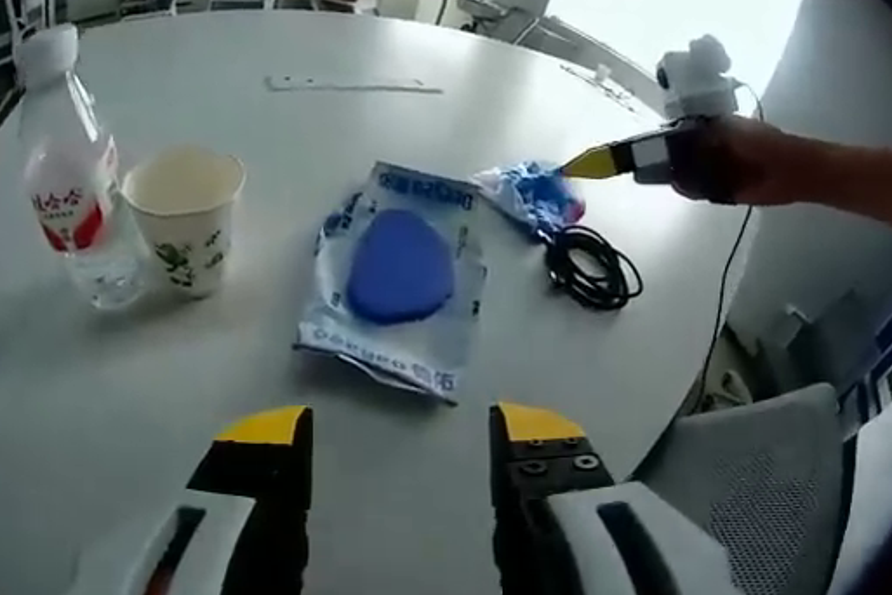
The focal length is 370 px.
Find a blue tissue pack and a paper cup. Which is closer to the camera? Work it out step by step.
Blue tissue pack: at (397, 286), depth ≈ 25.3 cm
Paper cup: at (179, 195), depth ≈ 19.5 cm
Compare the depths: 19.5 < 25.3
Closer: paper cup
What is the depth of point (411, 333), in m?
0.235
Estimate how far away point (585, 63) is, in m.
2.215
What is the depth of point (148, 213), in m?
0.153
